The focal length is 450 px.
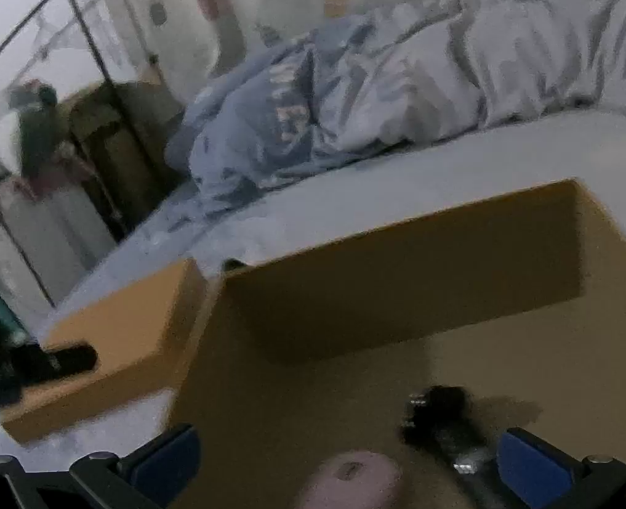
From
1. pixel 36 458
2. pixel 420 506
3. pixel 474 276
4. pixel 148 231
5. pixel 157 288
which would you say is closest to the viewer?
pixel 420 506

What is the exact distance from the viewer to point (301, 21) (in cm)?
131.1

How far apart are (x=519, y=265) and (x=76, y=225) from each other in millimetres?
1319

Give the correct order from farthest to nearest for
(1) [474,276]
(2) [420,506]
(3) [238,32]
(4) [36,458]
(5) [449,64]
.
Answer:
(3) [238,32], (5) [449,64], (4) [36,458], (1) [474,276], (2) [420,506]

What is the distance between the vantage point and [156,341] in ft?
1.604

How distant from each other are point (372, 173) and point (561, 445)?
2.013 feet

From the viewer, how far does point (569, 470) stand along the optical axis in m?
0.082

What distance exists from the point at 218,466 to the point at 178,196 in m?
1.063

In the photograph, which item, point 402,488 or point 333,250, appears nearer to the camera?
point 402,488

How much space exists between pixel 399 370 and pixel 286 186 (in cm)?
61.6

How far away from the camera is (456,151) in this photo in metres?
0.742

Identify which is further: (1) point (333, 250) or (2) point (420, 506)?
(1) point (333, 250)

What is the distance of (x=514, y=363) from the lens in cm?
31.9

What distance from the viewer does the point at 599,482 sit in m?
0.068

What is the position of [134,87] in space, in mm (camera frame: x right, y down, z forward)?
(-675, -646, 1583)

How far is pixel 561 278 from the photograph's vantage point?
334 mm

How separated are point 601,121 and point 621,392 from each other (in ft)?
1.917

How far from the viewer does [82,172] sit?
1325mm

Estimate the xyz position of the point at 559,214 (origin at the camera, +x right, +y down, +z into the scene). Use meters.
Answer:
(0.179, -0.034, 0.306)

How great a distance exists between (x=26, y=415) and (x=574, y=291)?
63.3 centimetres

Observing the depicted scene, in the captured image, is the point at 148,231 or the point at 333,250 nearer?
the point at 333,250

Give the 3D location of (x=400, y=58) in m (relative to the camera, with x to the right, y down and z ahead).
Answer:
(0.163, -0.389, 0.844)

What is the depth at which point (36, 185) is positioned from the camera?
116.4 centimetres
